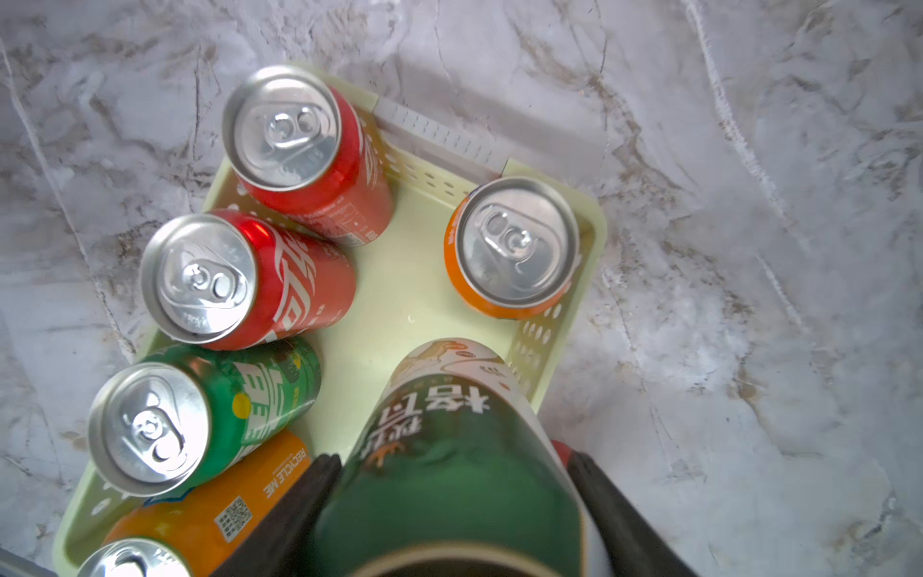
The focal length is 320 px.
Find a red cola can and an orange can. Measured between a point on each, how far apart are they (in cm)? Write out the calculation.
Red cola can: at (299, 149), depth: about 14.8 cm
Orange can: at (511, 247), depth: about 14.3 cm
Offset across the image: about 10.5 cm
Depth offset = 14.8 - 14.3 = 0.5 cm
Total distance = sqrt(offset across the image^2 + depth offset^2) = sqrt(10.5^2 + 0.5^2) = 10.5 cm
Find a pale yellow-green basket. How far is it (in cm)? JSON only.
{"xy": [408, 309], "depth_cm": 25.7}
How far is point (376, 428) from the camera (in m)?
0.079
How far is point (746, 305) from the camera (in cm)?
25.4
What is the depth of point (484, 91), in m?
0.264
